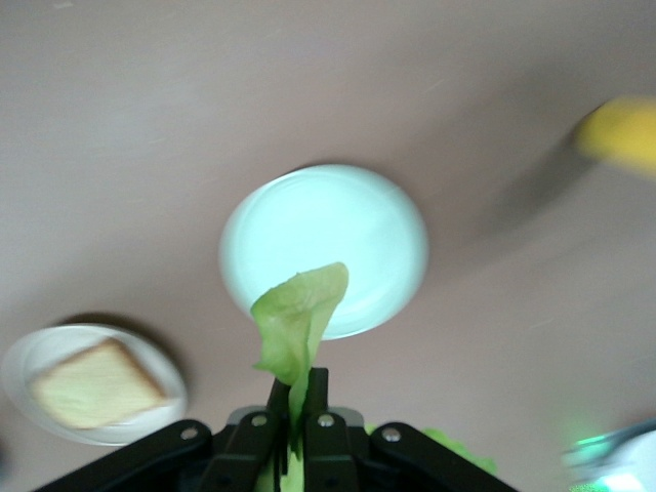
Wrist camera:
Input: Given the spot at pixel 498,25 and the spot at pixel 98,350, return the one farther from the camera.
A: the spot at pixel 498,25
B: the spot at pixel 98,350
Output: B
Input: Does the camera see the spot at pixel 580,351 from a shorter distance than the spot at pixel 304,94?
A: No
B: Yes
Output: A
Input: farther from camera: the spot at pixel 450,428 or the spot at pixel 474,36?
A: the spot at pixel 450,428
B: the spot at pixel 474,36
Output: A
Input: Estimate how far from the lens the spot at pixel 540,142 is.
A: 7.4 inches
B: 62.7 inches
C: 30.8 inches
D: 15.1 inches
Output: D
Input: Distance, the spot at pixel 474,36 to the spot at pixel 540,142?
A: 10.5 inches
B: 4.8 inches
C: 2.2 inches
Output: B
